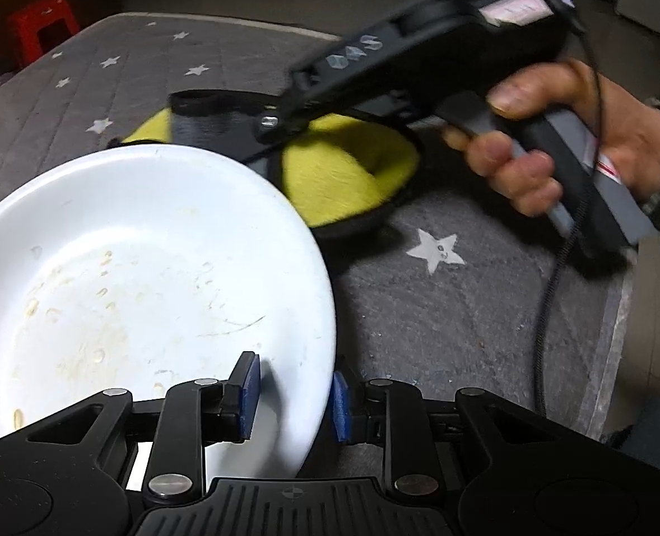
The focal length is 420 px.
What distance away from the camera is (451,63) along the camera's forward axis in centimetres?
15.6

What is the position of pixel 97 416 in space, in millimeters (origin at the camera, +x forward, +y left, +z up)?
(80, 52, -34)

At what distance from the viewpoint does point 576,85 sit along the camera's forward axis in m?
0.155

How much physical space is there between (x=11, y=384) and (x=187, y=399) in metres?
0.140

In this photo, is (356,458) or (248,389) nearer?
(248,389)

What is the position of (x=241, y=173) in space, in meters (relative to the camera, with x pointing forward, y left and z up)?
(0.174, 0.038, 0.041)

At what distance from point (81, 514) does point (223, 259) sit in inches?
5.50

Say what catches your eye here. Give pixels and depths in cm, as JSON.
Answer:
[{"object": "yellow cloth", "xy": [340, 176], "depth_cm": 19.6}, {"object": "white bowl", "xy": [116, 288], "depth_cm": 18.1}]

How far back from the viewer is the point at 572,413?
0.542 ft

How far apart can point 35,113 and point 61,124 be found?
0.067 metres

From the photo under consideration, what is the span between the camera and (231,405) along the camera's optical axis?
3.77 inches

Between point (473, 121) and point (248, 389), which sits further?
point (473, 121)

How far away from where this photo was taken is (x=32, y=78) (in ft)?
1.330

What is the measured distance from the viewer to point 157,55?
405mm

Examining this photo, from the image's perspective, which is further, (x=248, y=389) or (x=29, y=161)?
(x=29, y=161)

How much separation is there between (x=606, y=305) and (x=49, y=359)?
0.292 m

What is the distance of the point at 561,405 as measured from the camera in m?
0.168

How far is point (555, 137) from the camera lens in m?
0.167
